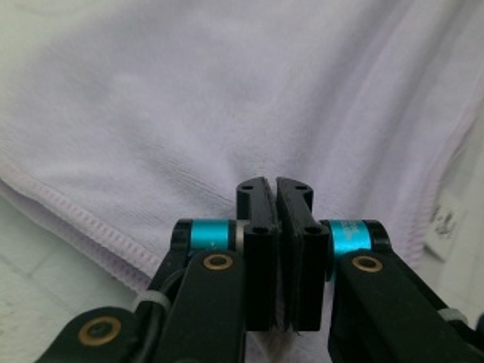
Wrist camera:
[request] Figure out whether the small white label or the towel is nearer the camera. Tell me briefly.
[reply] The small white label is closer to the camera.
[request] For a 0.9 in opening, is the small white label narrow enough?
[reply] yes
